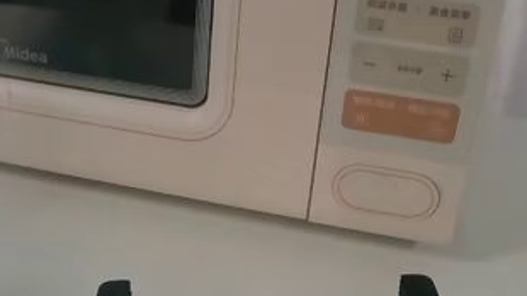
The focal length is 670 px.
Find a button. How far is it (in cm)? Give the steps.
Location: (364, 189)
Edge pixels: (335, 183), (437, 199)
Apparent size = √((437 − 335)² + (199 − 183)²) = 103 px
Physical size ≈ 5.6 cm
Distance from the camera = focal length × physical size ÷ apparent size = 670 × 5.6 ÷ 103 = 36.4 cm
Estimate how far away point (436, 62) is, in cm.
33.4
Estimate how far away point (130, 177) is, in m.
0.40
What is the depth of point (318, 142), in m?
0.36
